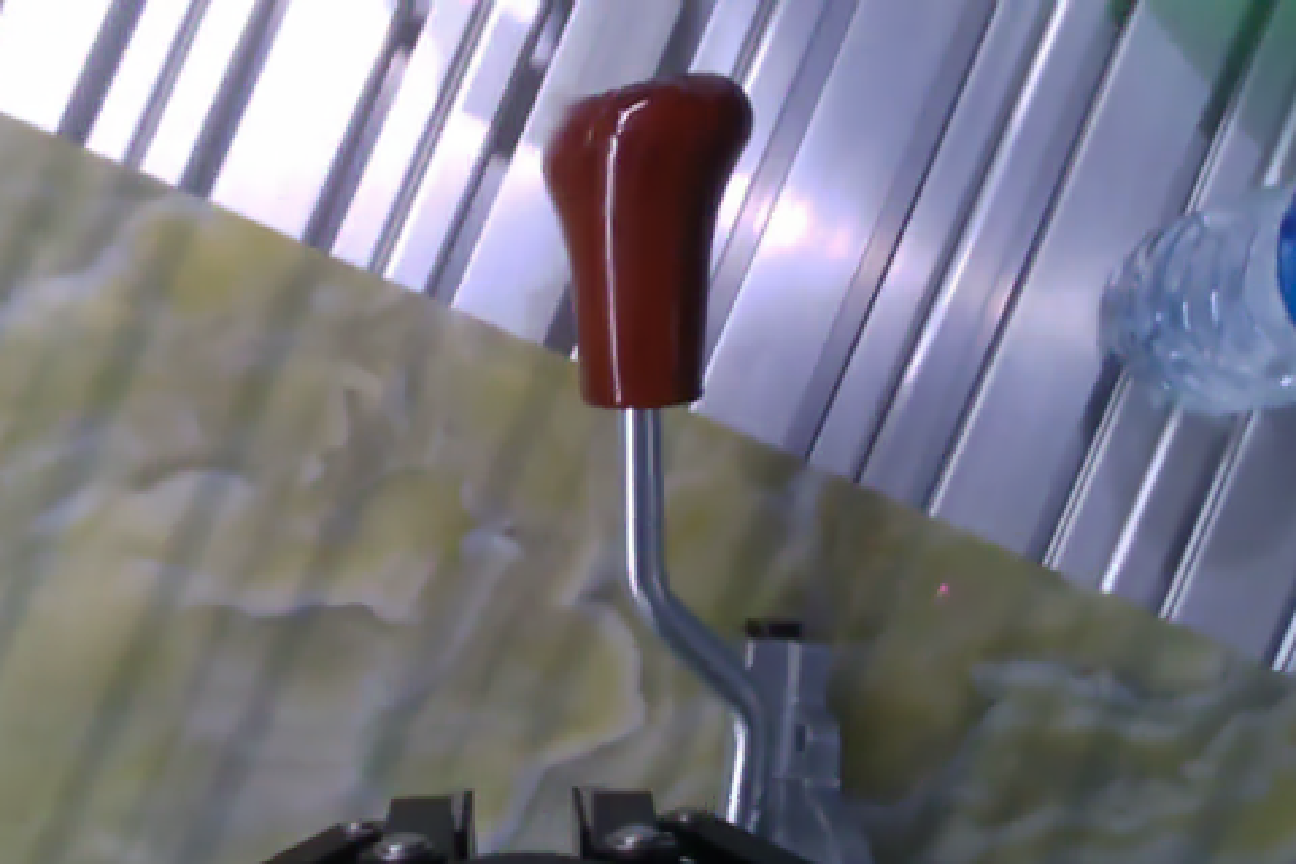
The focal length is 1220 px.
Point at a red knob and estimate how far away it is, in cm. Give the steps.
Location: (646, 147)
Edge pixels: (599, 403), (659, 82)
Size in the image = √((659 - 599)² + (403 - 82)²) = 327 px
True size ≈ 7.2 cm
Depth = focal length × true size / size in the image = 1220 × 7.2 / 327 = 26.9 cm
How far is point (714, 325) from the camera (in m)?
0.373
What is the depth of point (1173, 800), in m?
0.372
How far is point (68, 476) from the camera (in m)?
0.365
